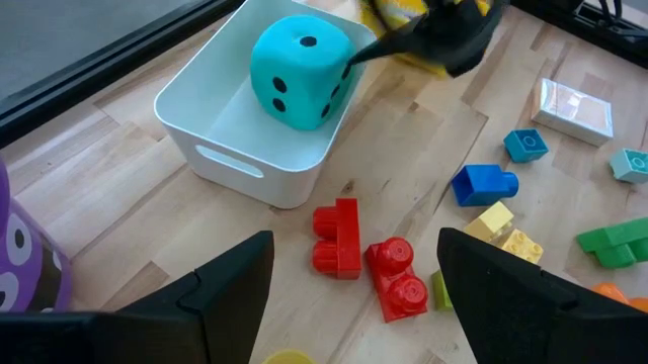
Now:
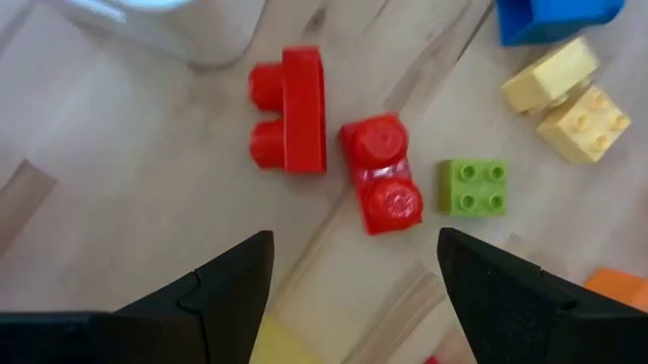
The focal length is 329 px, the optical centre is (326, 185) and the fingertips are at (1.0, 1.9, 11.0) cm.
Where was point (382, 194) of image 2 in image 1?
[400, 287]
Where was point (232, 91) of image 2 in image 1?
[296, 224]
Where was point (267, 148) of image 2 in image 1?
[324, 257]
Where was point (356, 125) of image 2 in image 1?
[380, 244]
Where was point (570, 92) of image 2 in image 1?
[502, 229]
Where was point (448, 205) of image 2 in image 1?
[442, 302]
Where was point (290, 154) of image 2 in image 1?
[341, 258]
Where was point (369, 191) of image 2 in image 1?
[389, 287]
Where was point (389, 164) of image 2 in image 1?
[403, 268]
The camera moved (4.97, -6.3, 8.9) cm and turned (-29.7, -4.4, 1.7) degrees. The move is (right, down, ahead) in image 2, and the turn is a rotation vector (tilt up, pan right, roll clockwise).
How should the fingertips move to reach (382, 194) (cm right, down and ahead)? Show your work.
Same point in image 1: (400, 287)
Lens distortion: small
Without the rotation = (400, 287) rotated by (29.7, 4.4, -1.7) degrees = (426, 110)
Disparity in y = 110 - 194 = -84 px
Pixels from centre = 110 - 185 = -75 px
Depth = (focal length · move down - pixels from centre · move ahead) / disparity = (329 · (-6.3) - (-75) · 8.9) / (-84) = (-2072.7 - (-667.5)) / (-84) = -1405.2 / (-84) = 16.7 cm
Right of the camera = (x - centre x) · depth / focal length = (382 - 326) · 16.7 / 329 = 2.8 cm
Down from the camera = (y - centre y) · depth / focal length = (194 - 185) · 16.7 / 329 = 0.5 cm
Offset = (right, down, depth) - fingertips = (2.8, 0.5, 16.7) - (1.0, 1.9, 11.0) = (1.8, -1.4, 5.7) cm
If I closed now, would that point be between the fingertips? no
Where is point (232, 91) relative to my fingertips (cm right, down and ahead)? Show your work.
Same point in image 1: (296, 224)
Lens distortion: small
Without the rotation = (296, 224) rotated by (29.7, 4.4, -1.7) degrees = (319, 46)
Disparity in x = 319 - 232 = 87 px
Pixels from centre = 319 - 326 = -7 px
Depth = (focal length · move right - pixels from centre · move ahead) / disparity = (329 · 4.97 - (-7) · 8.9) / 87 = (1635.13 - (-62.3)) / 87 = 1697.43 / 87 = 19.5 cm
Right of the camera = (x - centre x) · depth / focal length = (232 - 326) · 19.5 / 329 = -5.6 cm
Down from the camera = (y - centre y) · depth / focal length = (91 - 185) · 19.5 / 329 = -5.6 cm
Offset = (right, down, depth) - fingertips = (-5.6, -5.6, 19.5) - (1.0, 1.9, 11.0) = (-6.6, -7.5, 8.5) cm
If I closed now, would that point be between the fingertips? no
